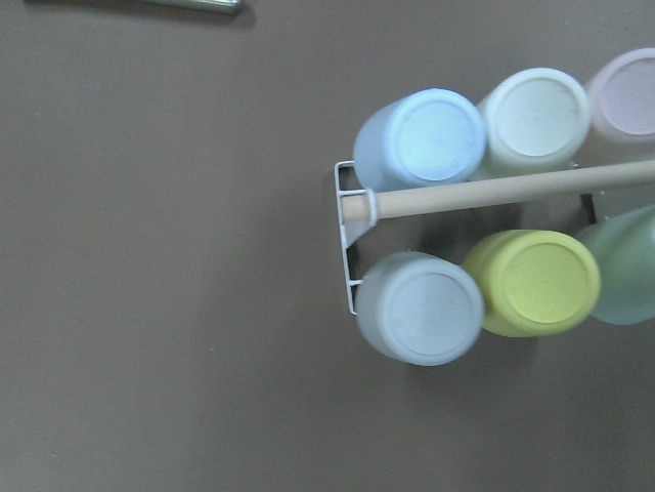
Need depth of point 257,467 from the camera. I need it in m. 0.374 meters
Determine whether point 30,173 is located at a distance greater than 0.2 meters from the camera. yes
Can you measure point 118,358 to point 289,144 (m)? 0.218 meters
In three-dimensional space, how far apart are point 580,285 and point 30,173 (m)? 0.406 meters
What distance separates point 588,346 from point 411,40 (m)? 0.303 meters
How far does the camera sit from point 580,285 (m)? 0.261 meters
